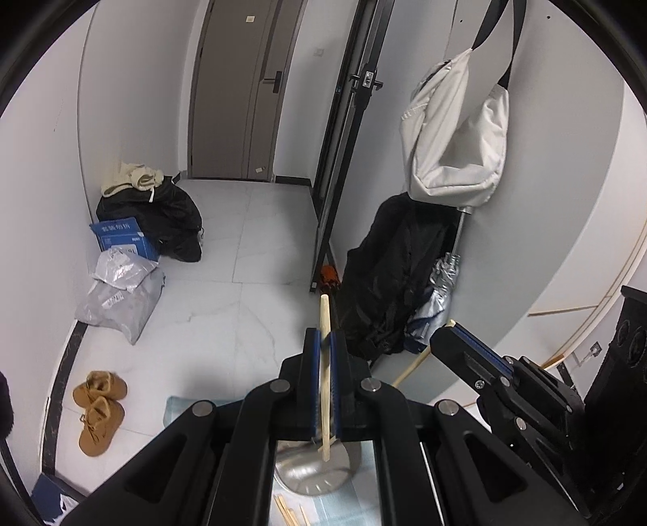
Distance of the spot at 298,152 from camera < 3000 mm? Yes.
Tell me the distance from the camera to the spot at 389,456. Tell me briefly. 44 mm, roughly.
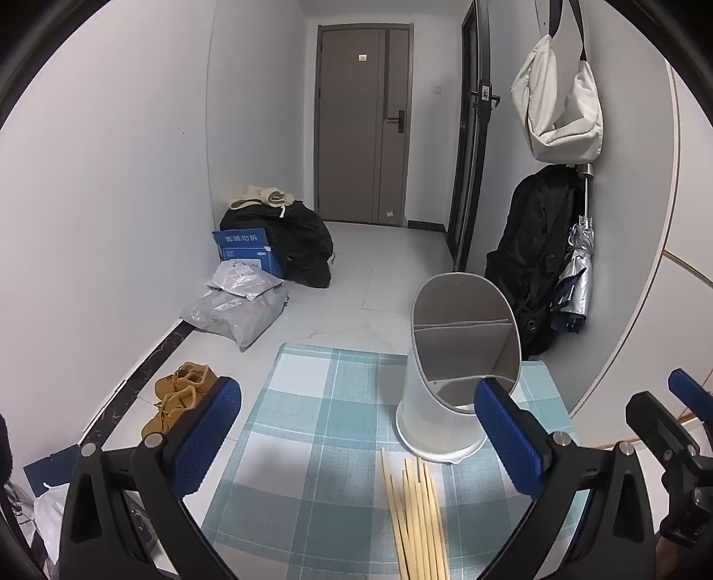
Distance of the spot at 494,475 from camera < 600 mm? Yes.
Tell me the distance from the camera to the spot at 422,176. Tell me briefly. 2212 mm, roughly.
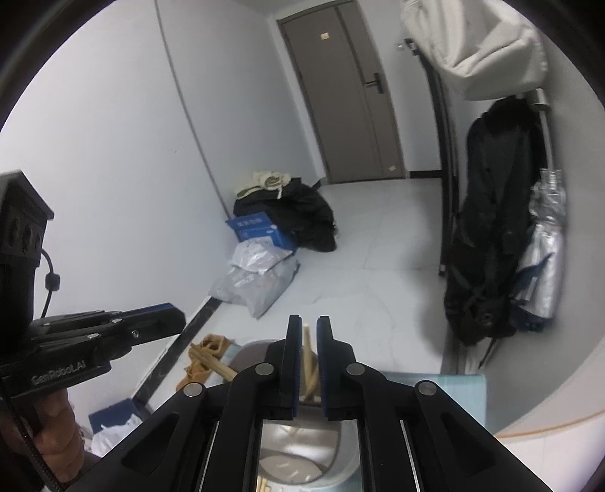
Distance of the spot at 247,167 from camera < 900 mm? No.
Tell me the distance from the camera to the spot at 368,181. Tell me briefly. 2273 mm, roughly.
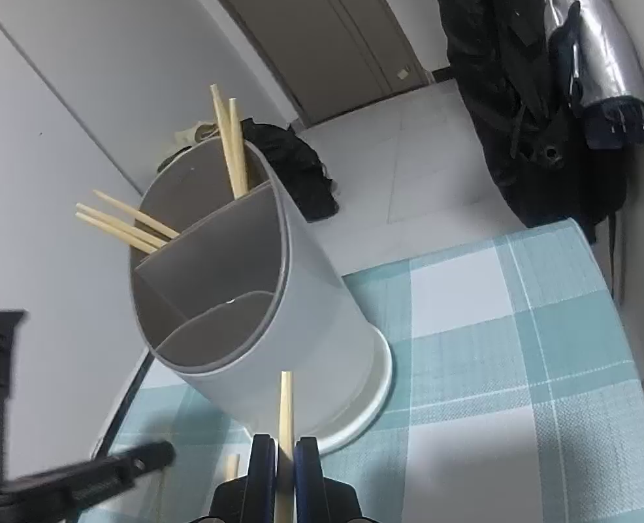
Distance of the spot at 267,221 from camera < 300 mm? Yes.
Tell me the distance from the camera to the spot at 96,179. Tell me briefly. 1192 mm, roughly.
